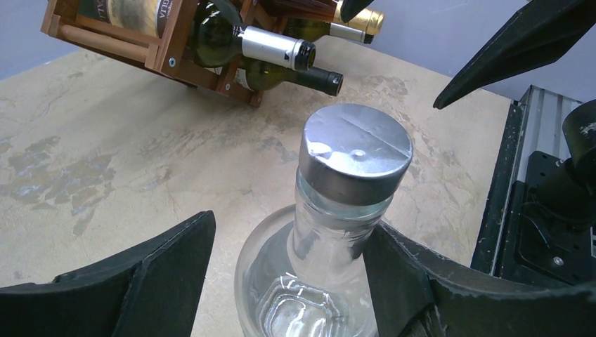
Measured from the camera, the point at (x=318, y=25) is 487 mm away.
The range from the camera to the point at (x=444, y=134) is 462 mm.
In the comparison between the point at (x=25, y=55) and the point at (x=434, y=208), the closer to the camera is the point at (x=434, y=208).
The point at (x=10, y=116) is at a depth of 418 mm.
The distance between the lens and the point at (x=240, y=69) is 382 mm.
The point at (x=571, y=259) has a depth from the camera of 327 mm.
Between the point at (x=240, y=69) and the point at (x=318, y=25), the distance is 182 mm.
